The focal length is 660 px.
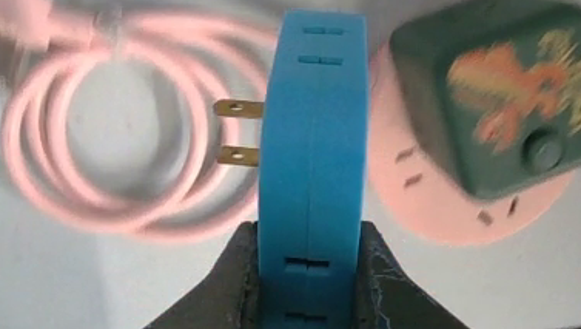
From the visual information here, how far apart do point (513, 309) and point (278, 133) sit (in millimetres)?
286

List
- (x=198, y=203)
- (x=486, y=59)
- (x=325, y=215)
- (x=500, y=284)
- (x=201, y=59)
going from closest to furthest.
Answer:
(x=325, y=215) < (x=486, y=59) < (x=201, y=59) < (x=198, y=203) < (x=500, y=284)

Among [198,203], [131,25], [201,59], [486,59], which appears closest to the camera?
[486,59]

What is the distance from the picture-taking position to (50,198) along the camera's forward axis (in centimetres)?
27.8

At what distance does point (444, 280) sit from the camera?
1.093 ft

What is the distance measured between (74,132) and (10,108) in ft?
0.092

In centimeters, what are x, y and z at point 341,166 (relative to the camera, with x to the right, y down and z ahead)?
(0.8, 0.0, 10.2)

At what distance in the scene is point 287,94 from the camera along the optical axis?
0.343 feet

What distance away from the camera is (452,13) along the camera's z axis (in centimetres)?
23.5

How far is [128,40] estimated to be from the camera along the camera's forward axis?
25.1cm

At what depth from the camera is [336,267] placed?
0.109 meters

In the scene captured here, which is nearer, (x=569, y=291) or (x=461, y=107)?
(x=461, y=107)

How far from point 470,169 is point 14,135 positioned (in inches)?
6.86

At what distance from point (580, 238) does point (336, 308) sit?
0.267m

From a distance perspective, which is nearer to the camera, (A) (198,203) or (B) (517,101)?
(B) (517,101)

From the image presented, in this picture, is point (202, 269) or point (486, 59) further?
point (202, 269)

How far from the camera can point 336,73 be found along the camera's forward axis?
0.110 meters

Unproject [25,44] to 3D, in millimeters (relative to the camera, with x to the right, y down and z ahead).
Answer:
(-98, -44, 248)

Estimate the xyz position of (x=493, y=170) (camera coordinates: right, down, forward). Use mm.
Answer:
(67, 2, 214)

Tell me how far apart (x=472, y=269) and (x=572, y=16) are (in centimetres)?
16.5

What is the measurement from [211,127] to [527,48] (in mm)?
137

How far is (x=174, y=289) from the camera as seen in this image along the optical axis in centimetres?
31.0

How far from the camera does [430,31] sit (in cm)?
22.5
